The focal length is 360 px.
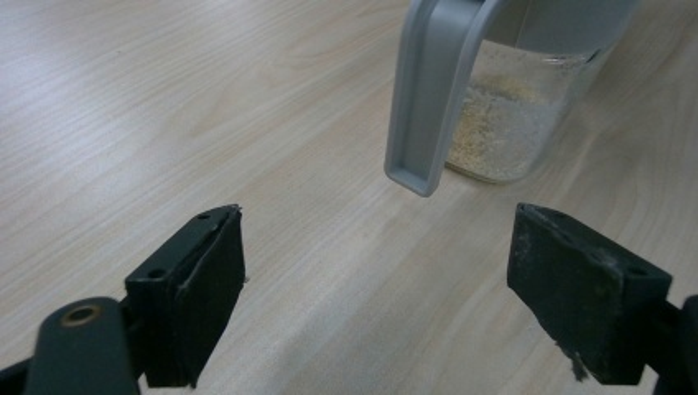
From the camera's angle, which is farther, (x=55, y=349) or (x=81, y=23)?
(x=81, y=23)

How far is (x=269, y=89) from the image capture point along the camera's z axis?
0.715 feet

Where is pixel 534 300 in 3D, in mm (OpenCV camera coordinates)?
(44, 25, 85)

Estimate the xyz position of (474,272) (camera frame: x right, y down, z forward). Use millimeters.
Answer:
(50, 30, 142)

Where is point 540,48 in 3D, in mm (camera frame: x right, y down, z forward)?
(60, -47, 112)

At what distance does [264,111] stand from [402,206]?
101 mm

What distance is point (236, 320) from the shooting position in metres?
0.134

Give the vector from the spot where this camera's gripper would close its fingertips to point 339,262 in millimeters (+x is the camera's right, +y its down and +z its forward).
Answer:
(-13, 19, 33)

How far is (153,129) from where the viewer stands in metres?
0.200

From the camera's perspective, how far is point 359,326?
131 mm

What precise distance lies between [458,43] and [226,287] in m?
0.088

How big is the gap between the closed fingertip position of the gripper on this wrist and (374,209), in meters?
0.049

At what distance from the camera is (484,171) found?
0.533 feet

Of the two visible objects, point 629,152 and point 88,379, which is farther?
point 629,152

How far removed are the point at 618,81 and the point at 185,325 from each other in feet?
0.843

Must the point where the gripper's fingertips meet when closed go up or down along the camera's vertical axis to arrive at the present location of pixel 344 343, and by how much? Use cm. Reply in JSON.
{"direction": "down", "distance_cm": 4.5}

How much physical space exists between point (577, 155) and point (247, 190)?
0.536ft

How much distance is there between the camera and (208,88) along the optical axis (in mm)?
221

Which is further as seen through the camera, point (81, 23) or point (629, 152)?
point (81, 23)

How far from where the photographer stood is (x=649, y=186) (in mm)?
164

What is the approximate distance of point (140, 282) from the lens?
0.062m

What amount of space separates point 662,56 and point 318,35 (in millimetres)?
224

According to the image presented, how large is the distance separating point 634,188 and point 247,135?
192mm

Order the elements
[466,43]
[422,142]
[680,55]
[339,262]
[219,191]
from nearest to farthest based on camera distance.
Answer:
[466,43] < [422,142] < [339,262] < [219,191] < [680,55]

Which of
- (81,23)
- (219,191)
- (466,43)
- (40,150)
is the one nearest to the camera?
(466,43)

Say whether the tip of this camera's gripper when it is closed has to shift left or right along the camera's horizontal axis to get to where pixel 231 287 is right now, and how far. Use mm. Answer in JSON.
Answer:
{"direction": "left", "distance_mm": 39}

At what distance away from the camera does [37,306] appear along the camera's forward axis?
0.455ft
